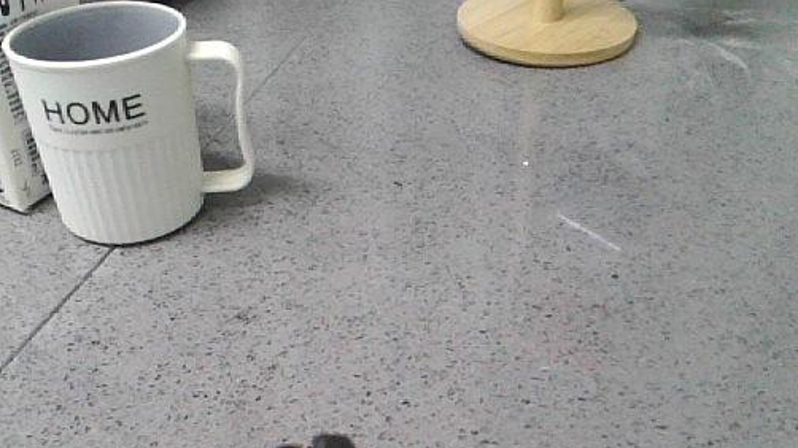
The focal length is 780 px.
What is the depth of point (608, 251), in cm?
37.1
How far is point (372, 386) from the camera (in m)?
0.31
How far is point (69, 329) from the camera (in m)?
0.34
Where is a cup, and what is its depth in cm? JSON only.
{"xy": [100, 69], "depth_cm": 33.0}
